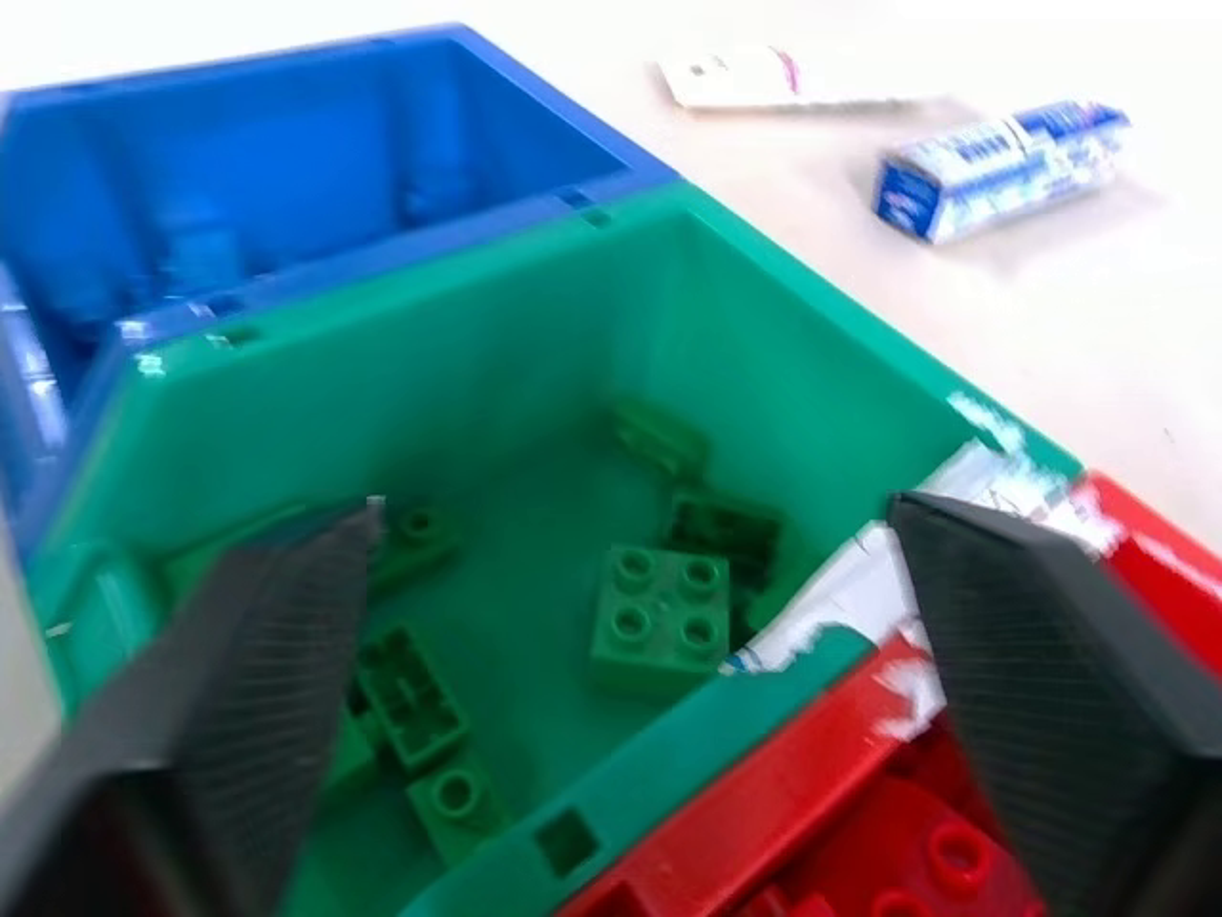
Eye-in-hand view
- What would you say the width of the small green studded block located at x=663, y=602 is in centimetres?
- I'd estimate 3.1 cm.
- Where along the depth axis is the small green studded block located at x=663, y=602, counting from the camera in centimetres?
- It's 17.9 cm away.
